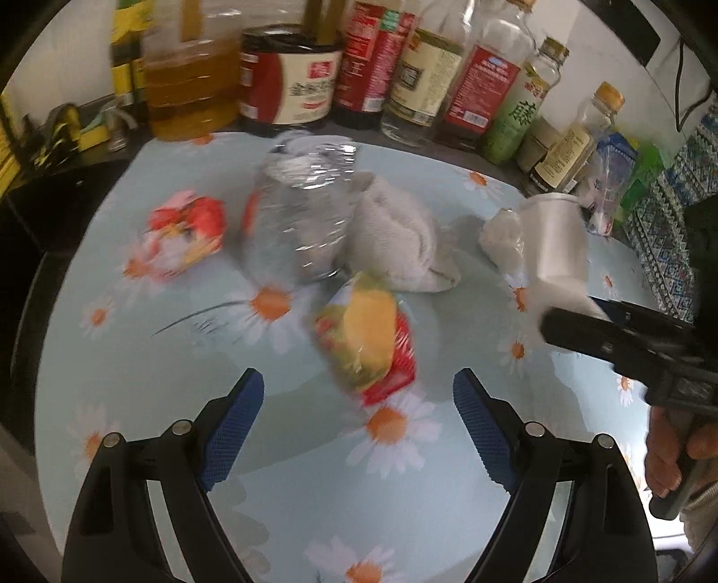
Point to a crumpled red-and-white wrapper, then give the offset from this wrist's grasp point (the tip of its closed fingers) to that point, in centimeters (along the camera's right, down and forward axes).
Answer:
[183, 233], offset (-9.7, -7.1, -0.4)

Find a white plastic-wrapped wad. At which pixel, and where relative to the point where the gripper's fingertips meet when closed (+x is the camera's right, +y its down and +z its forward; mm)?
(500, 235), offset (108, -85, 60)

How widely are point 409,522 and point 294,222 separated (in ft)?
0.560

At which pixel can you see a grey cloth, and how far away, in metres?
(398, 241), 0.147 metres

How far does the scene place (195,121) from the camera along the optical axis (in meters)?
0.205

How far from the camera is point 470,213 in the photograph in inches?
9.53

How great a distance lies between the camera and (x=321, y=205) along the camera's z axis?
0.384ft

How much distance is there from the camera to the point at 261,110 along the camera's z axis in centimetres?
20.5

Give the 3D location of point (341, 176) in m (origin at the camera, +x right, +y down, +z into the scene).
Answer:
(-0.009, -0.056, 0.116)

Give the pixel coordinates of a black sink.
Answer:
[26,233]

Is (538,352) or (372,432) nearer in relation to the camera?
(372,432)

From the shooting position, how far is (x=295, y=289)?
0.551 ft

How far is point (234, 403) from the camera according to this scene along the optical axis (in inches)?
3.37

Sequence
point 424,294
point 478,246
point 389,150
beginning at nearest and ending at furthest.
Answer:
1. point 424,294
2. point 478,246
3. point 389,150

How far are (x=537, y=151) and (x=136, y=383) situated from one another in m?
0.471

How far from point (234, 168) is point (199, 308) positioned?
133mm

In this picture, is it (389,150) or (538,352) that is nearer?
(538,352)

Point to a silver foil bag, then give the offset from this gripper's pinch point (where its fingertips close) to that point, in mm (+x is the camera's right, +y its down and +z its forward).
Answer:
[306, 215], offset (-24, -72, -13)

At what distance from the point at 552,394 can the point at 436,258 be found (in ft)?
0.482

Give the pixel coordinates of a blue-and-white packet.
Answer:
[609, 179]

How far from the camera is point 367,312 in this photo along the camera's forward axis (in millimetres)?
147

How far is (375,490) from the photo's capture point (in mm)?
125

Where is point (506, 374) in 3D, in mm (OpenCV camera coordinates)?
(104, 53, 174)
